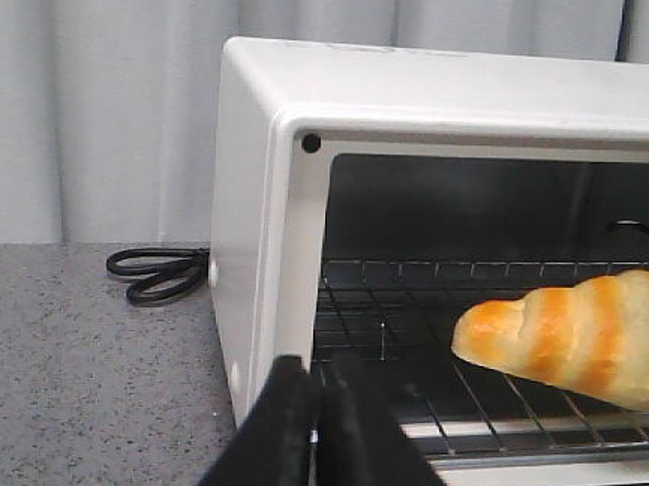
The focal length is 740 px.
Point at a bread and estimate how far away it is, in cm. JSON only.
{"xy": [622, 341], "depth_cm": 32.9}
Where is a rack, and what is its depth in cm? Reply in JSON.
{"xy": [393, 312], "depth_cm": 49.0}
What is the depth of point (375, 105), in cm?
30.2
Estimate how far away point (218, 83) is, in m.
0.622
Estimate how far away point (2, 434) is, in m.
0.401
